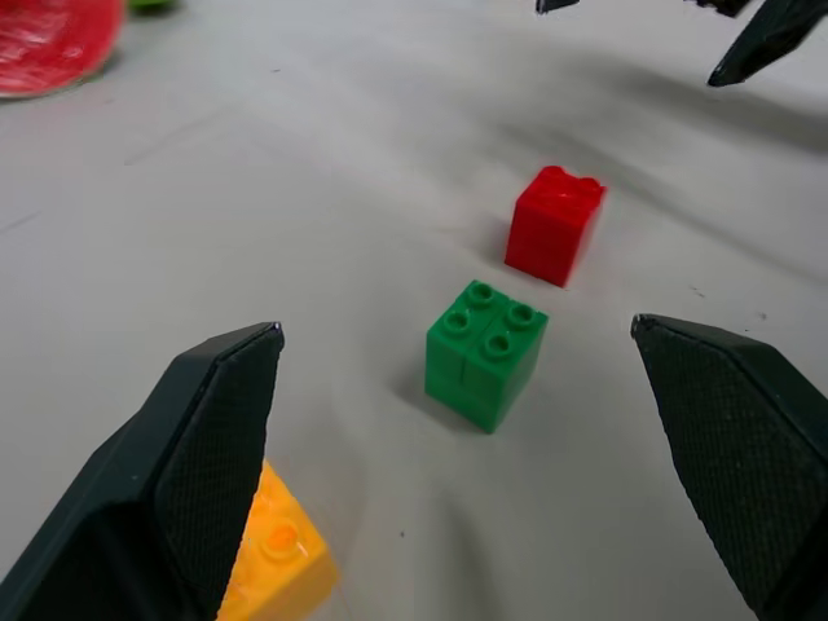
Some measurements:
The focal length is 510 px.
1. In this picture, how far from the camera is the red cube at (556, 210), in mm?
I'd say 211 mm.
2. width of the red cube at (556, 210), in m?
0.032 m wide.
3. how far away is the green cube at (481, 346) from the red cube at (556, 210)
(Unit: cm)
~7.9 cm
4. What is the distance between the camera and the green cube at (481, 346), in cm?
I'd estimate 16.6 cm.
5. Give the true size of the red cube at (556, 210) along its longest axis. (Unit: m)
Around 0.046 m long.
